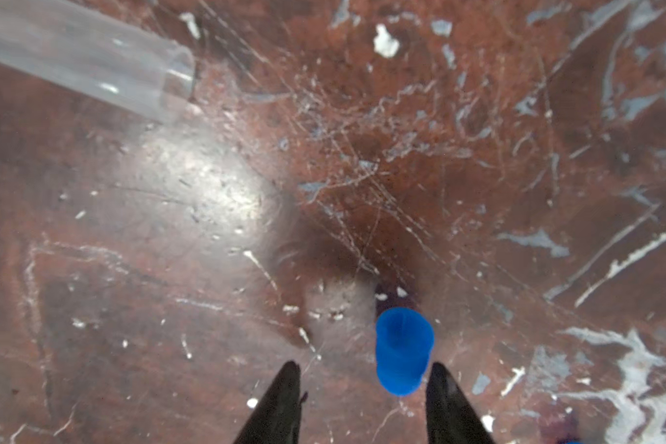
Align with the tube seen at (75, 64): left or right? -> Left
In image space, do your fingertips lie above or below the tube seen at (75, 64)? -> Below
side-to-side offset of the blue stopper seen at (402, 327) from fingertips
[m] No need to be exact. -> 0.01 metres to the right
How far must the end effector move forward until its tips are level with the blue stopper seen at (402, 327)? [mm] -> 6 millimetres
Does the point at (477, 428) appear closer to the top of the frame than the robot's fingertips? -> No
